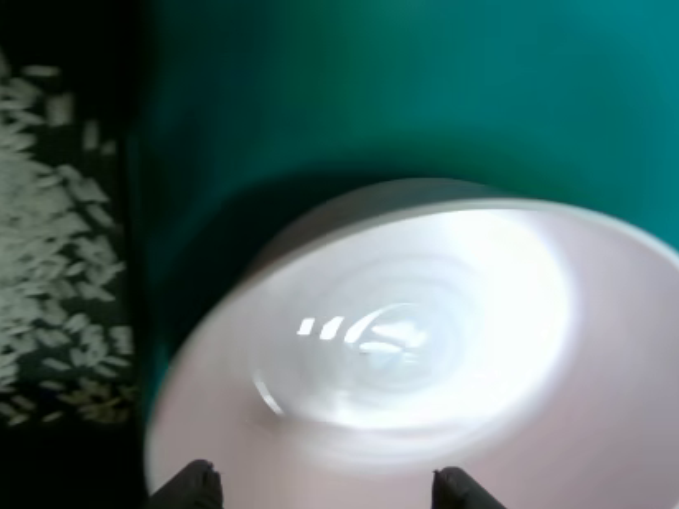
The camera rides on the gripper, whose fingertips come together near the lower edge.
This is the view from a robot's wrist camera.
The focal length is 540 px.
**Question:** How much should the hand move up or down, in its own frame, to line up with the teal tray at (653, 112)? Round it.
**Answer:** You'd move 6 cm up.

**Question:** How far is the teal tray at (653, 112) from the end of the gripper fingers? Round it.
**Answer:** My estimate: 11 cm.

